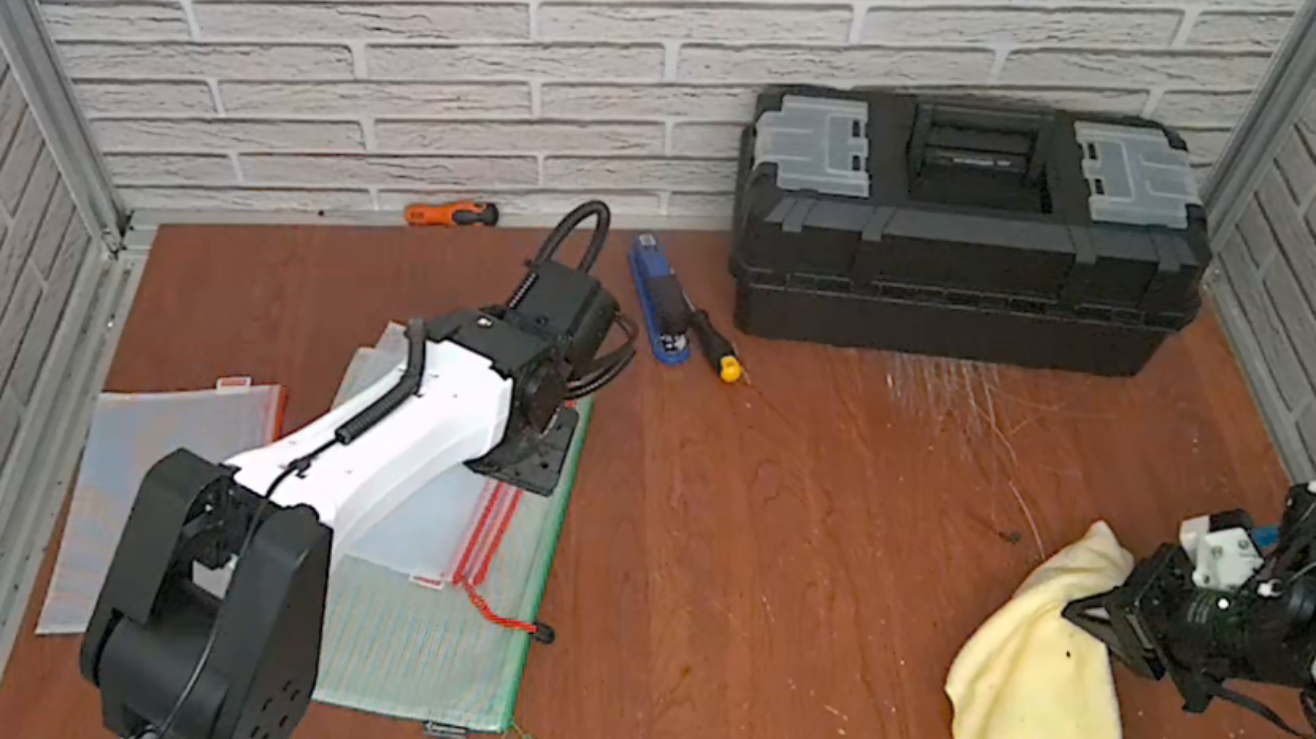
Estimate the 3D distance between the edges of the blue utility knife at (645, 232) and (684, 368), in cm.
14.4
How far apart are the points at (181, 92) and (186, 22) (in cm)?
9.0
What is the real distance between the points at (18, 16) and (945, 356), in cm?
91.9
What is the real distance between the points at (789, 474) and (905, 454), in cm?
11.1
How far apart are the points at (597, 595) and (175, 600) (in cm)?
47.8
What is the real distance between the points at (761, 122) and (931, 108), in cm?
15.6
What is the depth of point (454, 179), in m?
1.232
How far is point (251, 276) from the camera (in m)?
1.184
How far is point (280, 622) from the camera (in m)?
0.498
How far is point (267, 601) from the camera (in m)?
0.501
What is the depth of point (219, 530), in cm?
54.8
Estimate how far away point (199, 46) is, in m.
1.106
